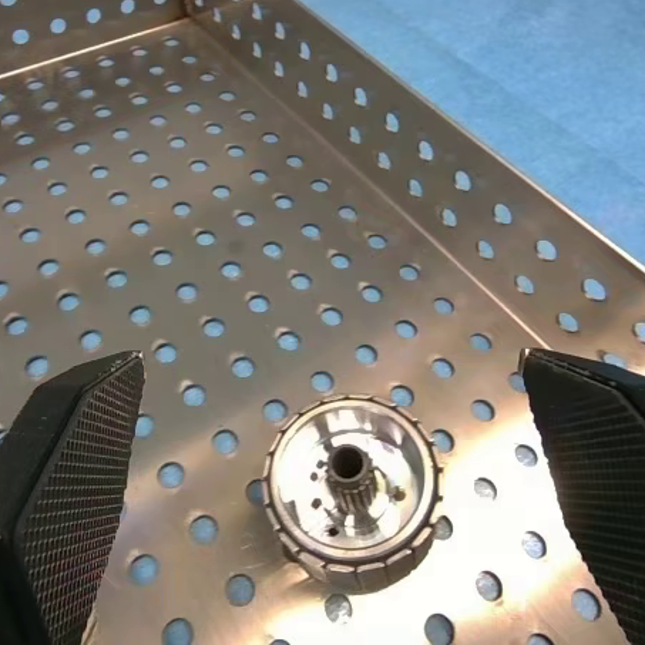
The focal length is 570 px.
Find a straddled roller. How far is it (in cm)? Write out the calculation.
Location: (350, 509)
Edge pixels: (336, 584), (363, 397)
Apparent span = sqrt((363 - 336)^2 + (584 - 397)^2) = 189 px
Actual span ≈ 4.7 cm
Distance = focal length * actual span / apparent span = 570 * 4.7 / 189 = 14.2 cm
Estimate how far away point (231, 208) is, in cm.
22.5
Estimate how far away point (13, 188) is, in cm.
22.7
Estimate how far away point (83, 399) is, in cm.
7.7
